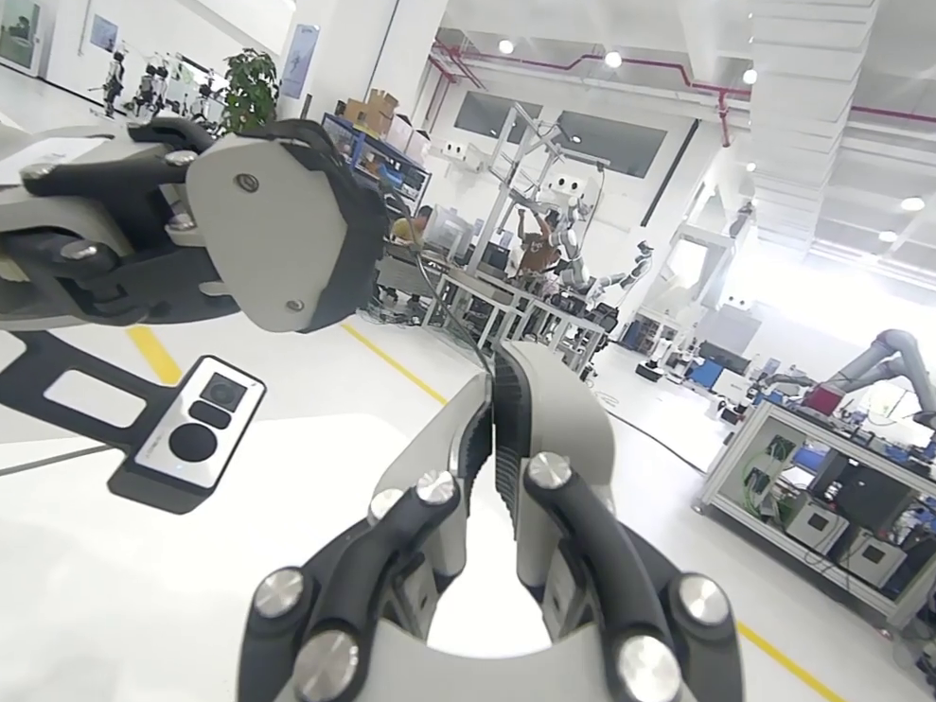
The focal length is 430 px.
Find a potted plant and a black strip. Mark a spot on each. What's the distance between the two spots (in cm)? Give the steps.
Potted plant: pixel (250, 105), depth ≈ 468.5 cm
Black strip: pixel (696, 122), depth ≈ 628.7 cm
Offset in the image plane ≈ 579.4 cm
Depth offset = 628.7 - 468.5 = 160.2 cm
Total distance = √(offset in the image plane² + depth offset²) = √(579.4² + 160.2²) = 601.1 cm
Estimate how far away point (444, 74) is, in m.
6.900
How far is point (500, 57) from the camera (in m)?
6.796
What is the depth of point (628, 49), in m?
5.635
